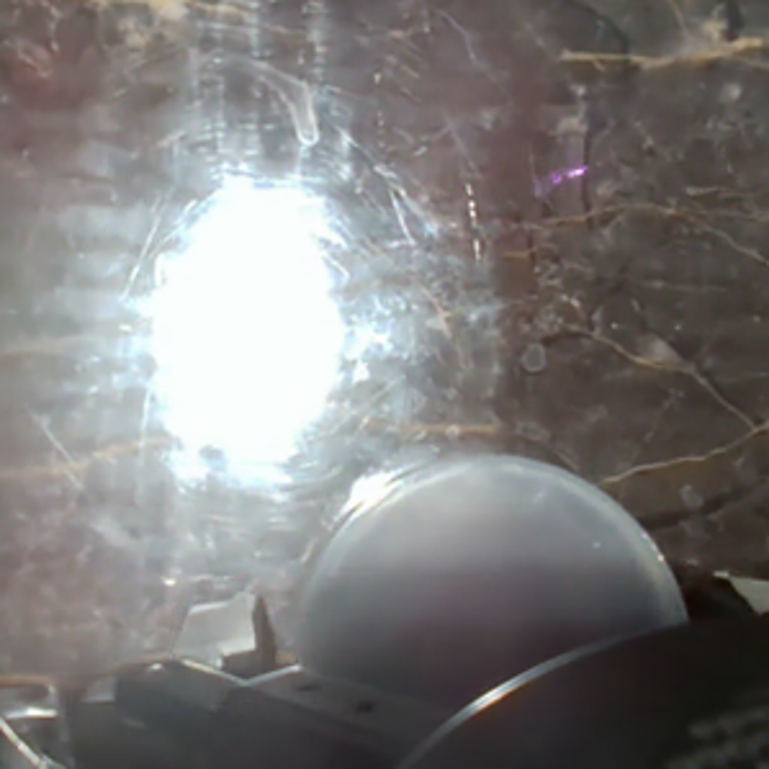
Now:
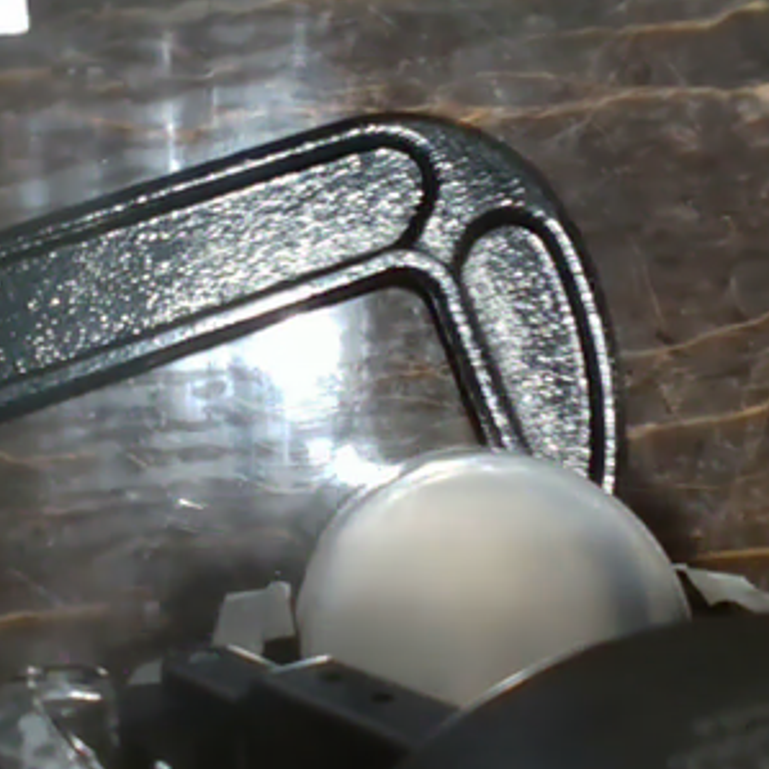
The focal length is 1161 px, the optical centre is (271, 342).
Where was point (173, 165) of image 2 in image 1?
out of view
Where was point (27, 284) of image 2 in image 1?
out of view
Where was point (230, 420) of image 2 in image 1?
out of view
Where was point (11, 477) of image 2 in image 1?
out of view
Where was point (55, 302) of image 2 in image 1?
out of view
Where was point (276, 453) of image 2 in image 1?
out of view
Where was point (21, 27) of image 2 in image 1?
out of view
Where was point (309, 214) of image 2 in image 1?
out of view
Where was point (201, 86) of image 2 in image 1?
out of view
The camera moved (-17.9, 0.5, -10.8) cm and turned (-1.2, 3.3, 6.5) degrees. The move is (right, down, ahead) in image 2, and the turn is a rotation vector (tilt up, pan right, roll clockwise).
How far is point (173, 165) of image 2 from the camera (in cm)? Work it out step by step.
In image 1: out of view, so can't triangulate
Estimated depth ≈ 32.0 cm
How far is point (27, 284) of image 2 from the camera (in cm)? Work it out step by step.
In image 1: out of view, so can't triangulate
Estimated depth ≈ 30.7 cm
